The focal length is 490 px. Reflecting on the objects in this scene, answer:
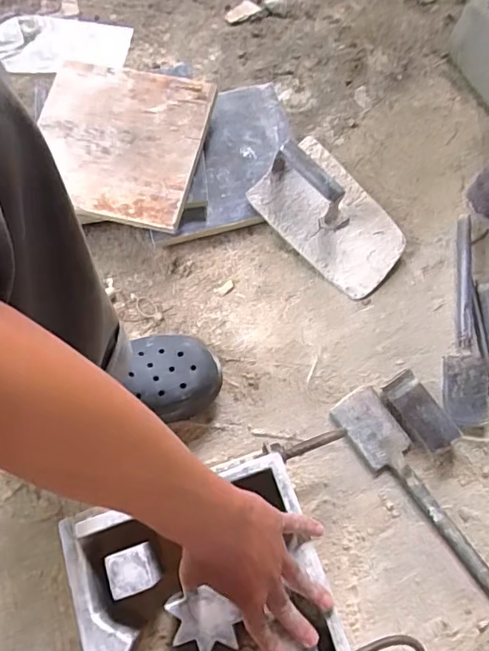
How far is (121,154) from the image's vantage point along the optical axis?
0.719 metres

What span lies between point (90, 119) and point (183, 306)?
31.8 cm

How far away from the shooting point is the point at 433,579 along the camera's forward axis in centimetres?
58.5

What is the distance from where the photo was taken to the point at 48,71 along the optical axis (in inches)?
32.44

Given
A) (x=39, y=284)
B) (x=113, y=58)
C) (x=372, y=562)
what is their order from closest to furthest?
(x=39, y=284), (x=372, y=562), (x=113, y=58)

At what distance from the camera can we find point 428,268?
734 mm

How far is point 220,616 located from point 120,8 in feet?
3.282

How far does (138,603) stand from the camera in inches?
20.37

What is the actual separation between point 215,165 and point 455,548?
0.619 m

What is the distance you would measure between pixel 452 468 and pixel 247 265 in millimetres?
388

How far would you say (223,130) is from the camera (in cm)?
77.6

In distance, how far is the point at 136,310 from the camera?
0.693m

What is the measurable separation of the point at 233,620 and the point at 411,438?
0.321 metres

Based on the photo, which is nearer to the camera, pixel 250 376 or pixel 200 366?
pixel 200 366

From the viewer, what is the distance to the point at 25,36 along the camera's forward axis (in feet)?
2.826

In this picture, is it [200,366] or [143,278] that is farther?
[143,278]

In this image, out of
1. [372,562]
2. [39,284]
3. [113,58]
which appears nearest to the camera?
[39,284]

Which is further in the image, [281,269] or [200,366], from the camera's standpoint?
[281,269]

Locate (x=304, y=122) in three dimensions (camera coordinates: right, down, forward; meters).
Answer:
(0.100, -0.339, 0.818)

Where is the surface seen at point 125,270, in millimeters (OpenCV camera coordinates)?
(-172, -80, 712)

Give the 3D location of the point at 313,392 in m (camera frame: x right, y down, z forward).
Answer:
(0.093, 0.090, 0.656)

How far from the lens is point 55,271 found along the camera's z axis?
1.037 feet

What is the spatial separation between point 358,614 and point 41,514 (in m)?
0.392
